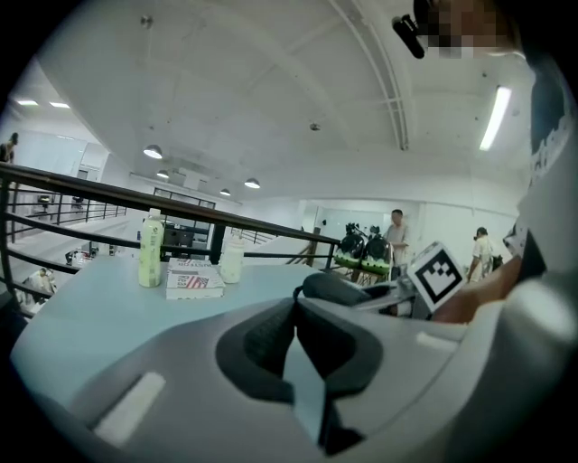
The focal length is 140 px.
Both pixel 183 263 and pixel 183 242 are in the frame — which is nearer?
pixel 183 263

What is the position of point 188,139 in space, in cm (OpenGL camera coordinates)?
(-356.3, 310.5, -343.8)

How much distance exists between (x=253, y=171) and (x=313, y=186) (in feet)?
9.65

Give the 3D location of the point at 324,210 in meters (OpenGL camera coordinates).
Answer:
(1.410, 0.908, -5.903)

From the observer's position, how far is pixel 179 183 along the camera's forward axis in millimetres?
4974

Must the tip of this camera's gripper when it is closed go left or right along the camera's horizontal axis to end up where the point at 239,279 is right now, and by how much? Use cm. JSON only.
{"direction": "left", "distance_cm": 23.1}

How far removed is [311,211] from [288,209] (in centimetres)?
107.3

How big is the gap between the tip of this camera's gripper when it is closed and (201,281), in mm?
393

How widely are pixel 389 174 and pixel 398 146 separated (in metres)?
0.71

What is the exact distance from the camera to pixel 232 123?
2950mm

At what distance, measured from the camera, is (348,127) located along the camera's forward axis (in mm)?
2596

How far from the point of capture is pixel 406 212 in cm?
347.5

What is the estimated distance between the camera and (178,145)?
11.883 feet

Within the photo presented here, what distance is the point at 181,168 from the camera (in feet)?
14.74

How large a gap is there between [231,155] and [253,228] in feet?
16.19

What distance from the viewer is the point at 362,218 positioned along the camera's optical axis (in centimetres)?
481.9

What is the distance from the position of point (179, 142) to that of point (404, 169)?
693.0 centimetres

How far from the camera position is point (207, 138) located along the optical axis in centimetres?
352.1

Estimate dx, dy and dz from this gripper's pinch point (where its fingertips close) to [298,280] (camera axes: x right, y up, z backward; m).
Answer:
(0.022, -0.219, -0.603)

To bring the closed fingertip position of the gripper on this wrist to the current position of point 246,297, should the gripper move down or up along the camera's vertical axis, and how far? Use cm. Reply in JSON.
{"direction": "down", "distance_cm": 16.9}

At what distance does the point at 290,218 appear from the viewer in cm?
503.5

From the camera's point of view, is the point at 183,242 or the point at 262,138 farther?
the point at 183,242

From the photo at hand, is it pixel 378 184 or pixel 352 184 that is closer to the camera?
pixel 378 184

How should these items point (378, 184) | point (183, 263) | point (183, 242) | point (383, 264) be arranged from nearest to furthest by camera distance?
point (183, 263), point (383, 264), point (378, 184), point (183, 242)

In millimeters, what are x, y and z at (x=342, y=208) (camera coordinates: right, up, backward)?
(2038, 911, -5338)

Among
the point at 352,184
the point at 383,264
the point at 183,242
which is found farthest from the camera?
the point at 183,242

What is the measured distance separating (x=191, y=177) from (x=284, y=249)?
5351 millimetres
